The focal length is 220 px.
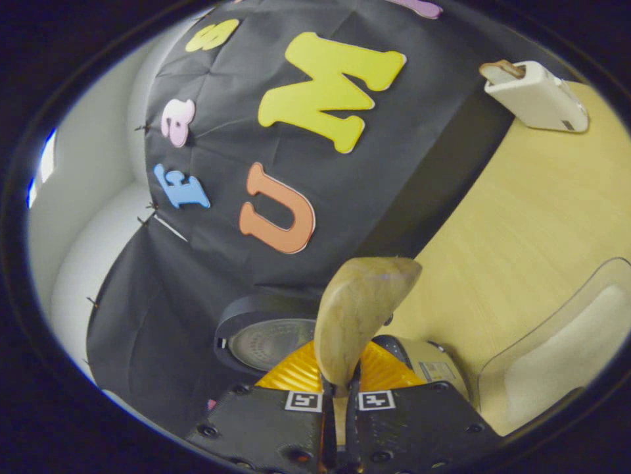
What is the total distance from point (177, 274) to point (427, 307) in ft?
3.649

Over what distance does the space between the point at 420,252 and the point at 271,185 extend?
20.95 inches

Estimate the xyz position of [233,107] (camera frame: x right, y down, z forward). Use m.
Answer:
(-0.258, -0.453, 0.512)

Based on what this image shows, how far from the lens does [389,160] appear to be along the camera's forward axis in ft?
1.682

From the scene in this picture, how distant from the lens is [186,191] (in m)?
0.798

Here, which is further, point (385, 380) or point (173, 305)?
point (173, 305)

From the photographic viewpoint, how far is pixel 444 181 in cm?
50.0

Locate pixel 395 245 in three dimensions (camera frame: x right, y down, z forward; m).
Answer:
(0.263, 0.026, 0.678)

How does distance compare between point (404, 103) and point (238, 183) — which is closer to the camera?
point (404, 103)

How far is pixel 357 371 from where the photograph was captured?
87mm

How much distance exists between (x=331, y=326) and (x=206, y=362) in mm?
1042

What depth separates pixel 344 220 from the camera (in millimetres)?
668

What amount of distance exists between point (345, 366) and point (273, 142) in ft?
2.112

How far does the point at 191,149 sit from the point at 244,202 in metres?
0.333

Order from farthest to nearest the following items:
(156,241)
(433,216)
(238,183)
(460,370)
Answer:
(156,241) > (238,183) > (433,216) > (460,370)

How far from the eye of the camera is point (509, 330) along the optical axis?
202mm

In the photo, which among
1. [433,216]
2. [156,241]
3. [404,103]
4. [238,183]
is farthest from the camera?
[156,241]

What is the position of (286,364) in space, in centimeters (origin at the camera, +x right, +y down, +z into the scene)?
(-1.7, 7.5, 9.5)

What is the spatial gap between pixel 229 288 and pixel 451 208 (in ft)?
3.253

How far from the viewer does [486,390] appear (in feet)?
0.527

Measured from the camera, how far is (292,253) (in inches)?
32.52

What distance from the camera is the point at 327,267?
813mm
